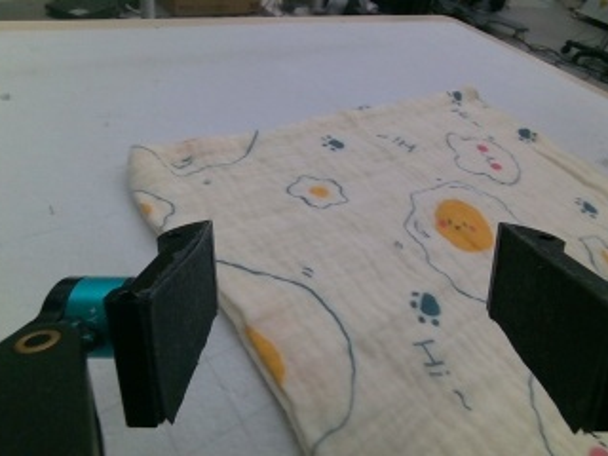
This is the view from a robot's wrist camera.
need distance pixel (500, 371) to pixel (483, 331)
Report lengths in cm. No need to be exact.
2
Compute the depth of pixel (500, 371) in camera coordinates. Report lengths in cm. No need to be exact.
16
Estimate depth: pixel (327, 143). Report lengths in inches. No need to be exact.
10
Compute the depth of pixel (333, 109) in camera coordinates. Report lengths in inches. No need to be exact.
11
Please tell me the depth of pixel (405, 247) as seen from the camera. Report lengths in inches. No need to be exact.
8
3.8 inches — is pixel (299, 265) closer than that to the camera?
nope
